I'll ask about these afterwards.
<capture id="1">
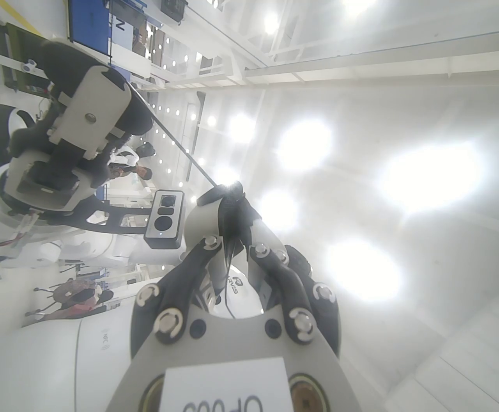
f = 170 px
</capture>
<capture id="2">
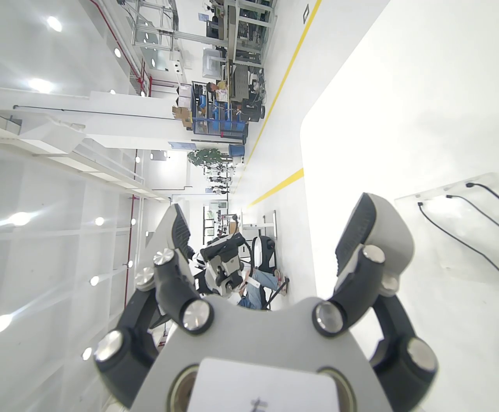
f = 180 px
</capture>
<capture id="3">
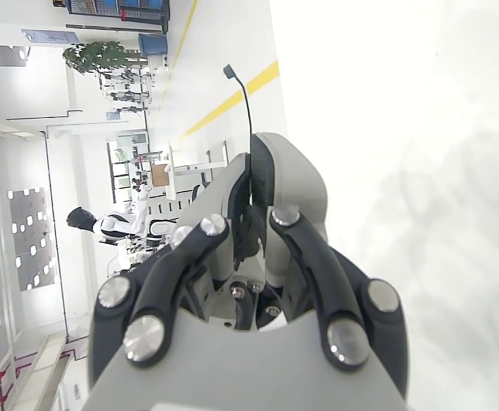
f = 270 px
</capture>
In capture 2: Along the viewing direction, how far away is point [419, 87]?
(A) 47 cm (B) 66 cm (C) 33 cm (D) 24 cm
D
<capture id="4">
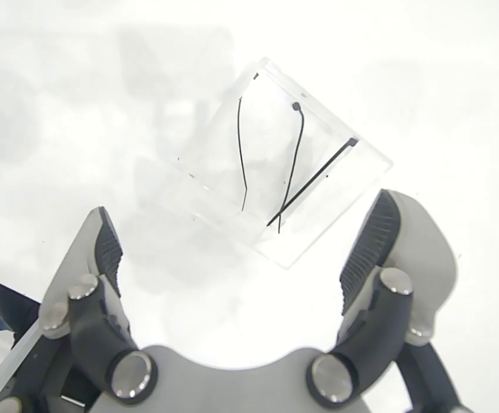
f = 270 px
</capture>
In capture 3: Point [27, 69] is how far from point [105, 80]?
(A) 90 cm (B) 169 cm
B
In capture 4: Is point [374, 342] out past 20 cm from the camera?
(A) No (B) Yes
A
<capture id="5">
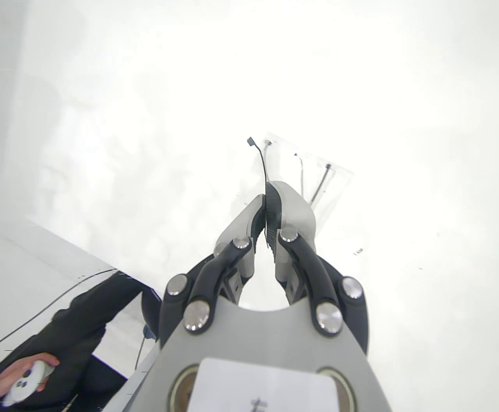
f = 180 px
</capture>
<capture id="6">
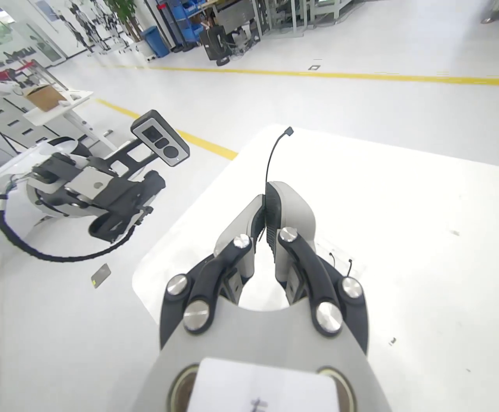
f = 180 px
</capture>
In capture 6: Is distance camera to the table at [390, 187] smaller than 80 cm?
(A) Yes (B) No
A
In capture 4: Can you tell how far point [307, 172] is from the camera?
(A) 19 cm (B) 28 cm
A
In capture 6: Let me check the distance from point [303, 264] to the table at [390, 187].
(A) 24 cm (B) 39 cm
B
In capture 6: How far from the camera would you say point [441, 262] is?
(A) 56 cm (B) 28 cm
B
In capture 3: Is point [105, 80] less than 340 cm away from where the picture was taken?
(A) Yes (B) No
B
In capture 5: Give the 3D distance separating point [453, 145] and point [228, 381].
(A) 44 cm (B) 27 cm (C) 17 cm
B
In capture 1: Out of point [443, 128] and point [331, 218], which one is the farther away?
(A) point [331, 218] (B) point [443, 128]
A
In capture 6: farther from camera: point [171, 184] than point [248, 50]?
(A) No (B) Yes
A
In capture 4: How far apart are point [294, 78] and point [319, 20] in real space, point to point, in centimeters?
3 cm.
